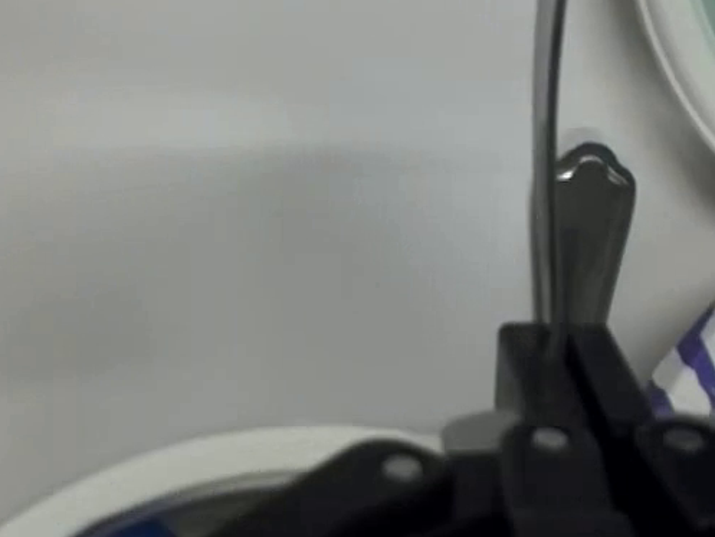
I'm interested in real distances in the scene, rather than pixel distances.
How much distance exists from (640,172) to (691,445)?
0.115m

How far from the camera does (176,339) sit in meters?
0.220

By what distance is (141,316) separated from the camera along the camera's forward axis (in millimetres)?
219

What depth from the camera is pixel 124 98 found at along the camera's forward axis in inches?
8.50

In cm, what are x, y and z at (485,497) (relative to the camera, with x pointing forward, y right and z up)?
(12.4, 1.5, -2.7)

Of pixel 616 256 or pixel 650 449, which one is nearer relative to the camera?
pixel 650 449

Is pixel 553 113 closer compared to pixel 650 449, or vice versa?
pixel 650 449

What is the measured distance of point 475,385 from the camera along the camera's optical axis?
0.750 ft

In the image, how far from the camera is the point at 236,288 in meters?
0.221

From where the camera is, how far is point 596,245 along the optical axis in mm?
230

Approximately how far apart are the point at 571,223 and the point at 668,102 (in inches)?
1.35

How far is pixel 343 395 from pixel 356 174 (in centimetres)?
4.7

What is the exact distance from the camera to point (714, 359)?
20.2cm

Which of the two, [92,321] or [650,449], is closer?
[650,449]

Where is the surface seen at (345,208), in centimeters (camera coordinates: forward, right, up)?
(22.3, -0.2, 1.3)

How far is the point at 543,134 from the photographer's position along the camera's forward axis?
0.742 ft

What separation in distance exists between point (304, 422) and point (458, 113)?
74mm
